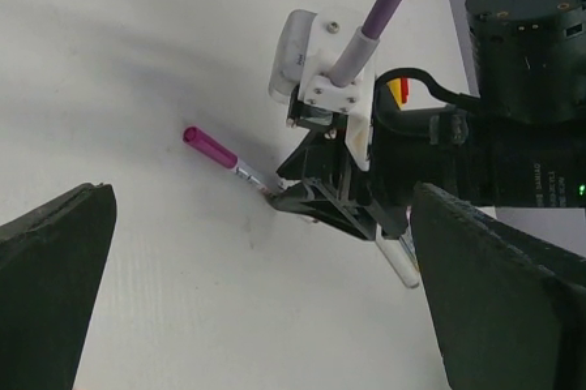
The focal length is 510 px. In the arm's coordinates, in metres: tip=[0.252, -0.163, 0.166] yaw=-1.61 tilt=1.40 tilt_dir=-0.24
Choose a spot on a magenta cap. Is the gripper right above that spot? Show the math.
Magenta cap: pixel (196, 137)
Spot straight below the gripper: (23, 255)
Gap right in the picture ≈ 0.092 m
Gap up in the picture ≈ 0.089 m
Picture right, in the arm's axes = (cos(yaw), sin(yaw)) = (cos(-1.61), sin(-1.61)) = (-0.039, -0.999)
Picture up, in the arm's axes = (-sin(yaw), cos(yaw)) = (0.999, -0.039)
Move = gap right × picture right + gap up × picture up = 0.092 × (-0.039, -0.999) + 0.089 × (0.999, -0.039) = (0.085, -0.095) m
Target = tip + move = (0.252, -0.163) + (0.085, -0.095) = (0.337, -0.258) m
Distance to move = √(0.085² + (-0.095)²) = 0.127 m
Lined up (within 0.02 m)? 0.127 ≥ 0.02, so no
